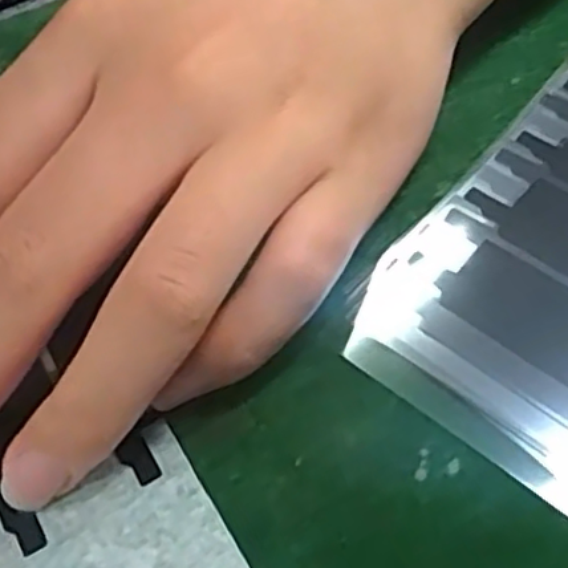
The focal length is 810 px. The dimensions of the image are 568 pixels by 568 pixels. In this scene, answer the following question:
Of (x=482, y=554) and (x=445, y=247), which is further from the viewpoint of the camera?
(x=445, y=247)

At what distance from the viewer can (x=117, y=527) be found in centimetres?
14.4

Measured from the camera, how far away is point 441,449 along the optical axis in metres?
0.14

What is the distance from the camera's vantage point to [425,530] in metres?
0.14

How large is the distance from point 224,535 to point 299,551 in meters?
0.01

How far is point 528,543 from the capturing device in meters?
0.13

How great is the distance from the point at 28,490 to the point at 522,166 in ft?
0.38

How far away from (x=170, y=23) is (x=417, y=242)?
0.214ft

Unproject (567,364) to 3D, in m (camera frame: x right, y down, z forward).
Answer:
(0.054, 0.015, 0.149)

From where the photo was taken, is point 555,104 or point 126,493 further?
point 555,104

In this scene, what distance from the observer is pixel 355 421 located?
0.491 ft

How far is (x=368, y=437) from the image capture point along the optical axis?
0.15 metres

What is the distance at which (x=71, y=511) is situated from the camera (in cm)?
14.7

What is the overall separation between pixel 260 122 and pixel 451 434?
6.6 centimetres

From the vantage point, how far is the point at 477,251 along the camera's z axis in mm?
164

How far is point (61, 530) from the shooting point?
0.15 meters

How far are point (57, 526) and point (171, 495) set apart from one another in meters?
0.02

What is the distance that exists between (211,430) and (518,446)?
0.182 ft

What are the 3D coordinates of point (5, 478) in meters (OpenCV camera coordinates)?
(-0.046, 0.033, 0.145)

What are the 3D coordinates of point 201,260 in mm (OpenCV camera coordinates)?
(-13, -4, 133)
